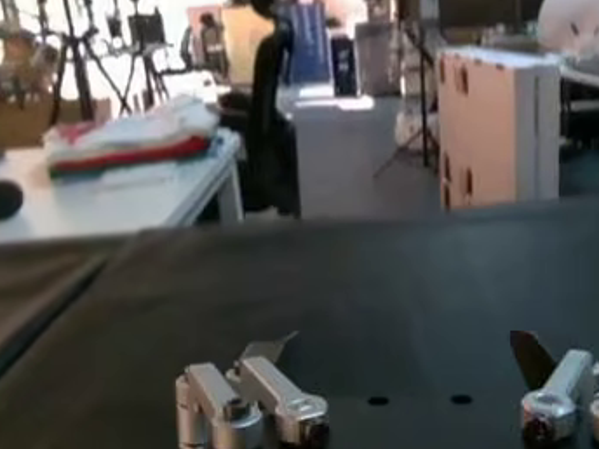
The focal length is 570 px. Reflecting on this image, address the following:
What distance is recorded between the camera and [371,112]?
549.1 centimetres

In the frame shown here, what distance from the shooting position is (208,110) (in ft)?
3.844

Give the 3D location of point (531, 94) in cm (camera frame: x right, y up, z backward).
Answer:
(53.4, 29.9, -124.5)

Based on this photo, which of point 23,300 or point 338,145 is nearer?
point 23,300

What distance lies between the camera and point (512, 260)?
0.561 metres

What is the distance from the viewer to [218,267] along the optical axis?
63.8 centimetres

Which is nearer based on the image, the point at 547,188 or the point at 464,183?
the point at 547,188

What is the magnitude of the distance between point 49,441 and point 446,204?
179.4 centimetres

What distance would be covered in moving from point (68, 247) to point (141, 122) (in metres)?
0.440

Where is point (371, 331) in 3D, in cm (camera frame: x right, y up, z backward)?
(6.2, -9.0, -48.0)

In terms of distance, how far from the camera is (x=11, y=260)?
0.730m

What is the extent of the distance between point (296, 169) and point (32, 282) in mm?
1590

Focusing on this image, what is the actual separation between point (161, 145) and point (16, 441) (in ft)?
2.364

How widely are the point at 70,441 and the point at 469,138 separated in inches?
57.14

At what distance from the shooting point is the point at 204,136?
1090 millimetres

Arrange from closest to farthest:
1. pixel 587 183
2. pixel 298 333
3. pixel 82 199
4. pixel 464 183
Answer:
pixel 298 333
pixel 82 199
pixel 464 183
pixel 587 183

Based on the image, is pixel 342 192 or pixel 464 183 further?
pixel 342 192

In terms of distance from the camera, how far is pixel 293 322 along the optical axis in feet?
1.670

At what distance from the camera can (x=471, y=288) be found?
1.721 ft

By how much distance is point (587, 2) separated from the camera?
2372 mm

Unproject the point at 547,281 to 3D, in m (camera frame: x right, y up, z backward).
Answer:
(0.235, -0.054, -0.515)

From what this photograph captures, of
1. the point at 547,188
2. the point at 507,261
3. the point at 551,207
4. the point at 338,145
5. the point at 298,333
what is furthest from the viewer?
the point at 338,145

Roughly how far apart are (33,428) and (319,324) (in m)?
0.218
